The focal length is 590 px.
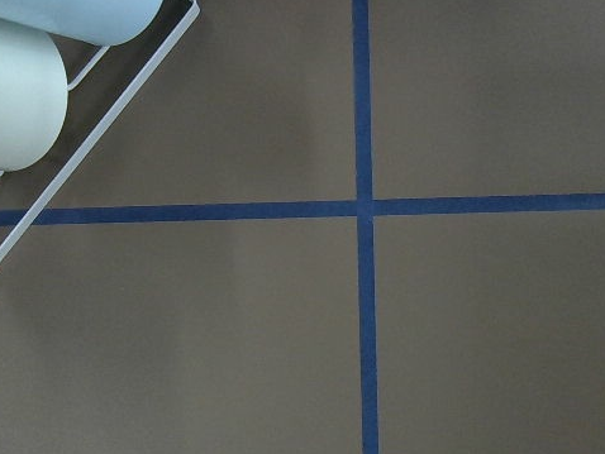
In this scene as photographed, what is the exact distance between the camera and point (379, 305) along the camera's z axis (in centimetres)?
36.4

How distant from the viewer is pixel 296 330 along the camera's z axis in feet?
1.19

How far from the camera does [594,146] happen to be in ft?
1.20

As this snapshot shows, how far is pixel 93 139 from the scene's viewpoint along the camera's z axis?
0.36 metres

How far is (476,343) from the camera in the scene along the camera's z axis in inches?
14.39

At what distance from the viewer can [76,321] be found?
361 mm

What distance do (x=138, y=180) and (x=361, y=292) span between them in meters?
0.15

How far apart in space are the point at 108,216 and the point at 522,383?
274 mm

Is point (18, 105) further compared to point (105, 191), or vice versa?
point (105, 191)

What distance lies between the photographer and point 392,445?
36.5 cm

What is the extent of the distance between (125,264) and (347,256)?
0.14m

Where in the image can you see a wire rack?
[109, 115]

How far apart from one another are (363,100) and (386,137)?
26mm

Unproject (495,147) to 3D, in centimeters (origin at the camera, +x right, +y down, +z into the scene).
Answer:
(11.6, -4.8, 36.6)

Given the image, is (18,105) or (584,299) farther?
(584,299)

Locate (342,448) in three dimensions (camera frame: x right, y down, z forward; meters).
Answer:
(0.025, 0.137, 0.364)

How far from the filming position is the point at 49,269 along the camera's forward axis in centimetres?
36.0

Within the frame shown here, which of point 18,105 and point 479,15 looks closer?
point 18,105
